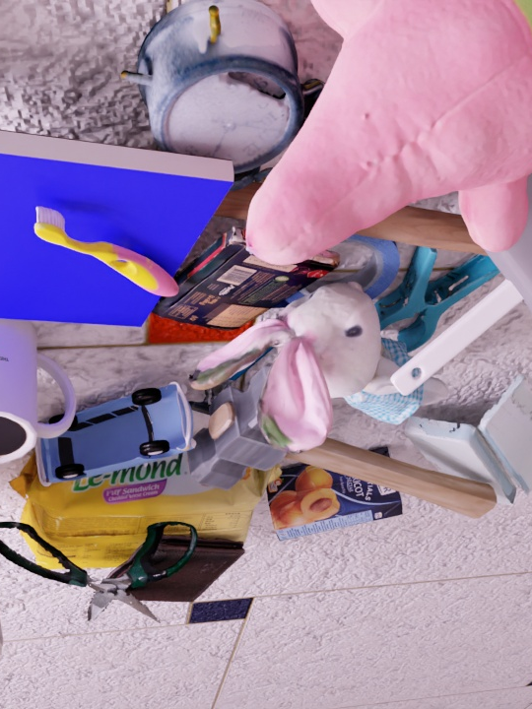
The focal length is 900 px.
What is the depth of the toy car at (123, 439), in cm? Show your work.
Opposite edges: (35, 453), (191, 412)
Real span ≈ 13.4 cm
Span in pixels = √((191 − 35)² + (453 − 412)²) = 161 px
Depth = focal length × real span ÷ span in pixels = 900 × 13.4 ÷ 161 = 74.9 cm
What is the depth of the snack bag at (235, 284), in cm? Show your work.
Opposite edges: (153, 311), (337, 257)
Real span ≈ 12.9 cm
Span in pixels = √((337 − 153)² + (311 − 257)²) = 192 px
Depth = focal length × real span ÷ span in pixels = 900 × 12.9 ÷ 192 = 60.5 cm
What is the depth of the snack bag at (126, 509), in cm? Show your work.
Opposite edges: (9, 483), (272, 480)
Real span ≈ 25.3 cm
Span in pixels = √((272 − 9)² + (483 − 480)²) = 263 px
Depth = focal length × real span ÷ span in pixels = 900 × 25.3 ÷ 263 = 86.6 cm
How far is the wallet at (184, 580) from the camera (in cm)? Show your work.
Opposite edges: (129, 591), (242, 544)
Real span ≈ 11.9 cm
Span in pixels = √((242 − 129)² + (591 − 544)²) = 122 px
Depth = focal length × real span ÷ span in pixels = 900 × 11.9 ÷ 122 = 87.8 cm
